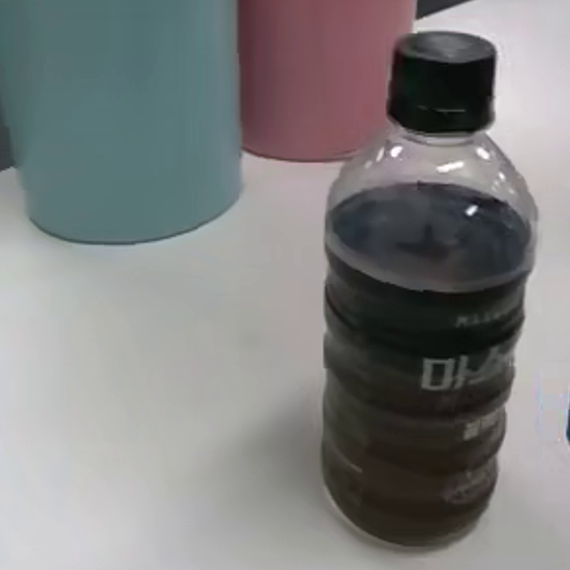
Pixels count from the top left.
[INFO] the bottle grip opening (cm): 6.3
[INFO] the bottle observed depth (cm): 22.7
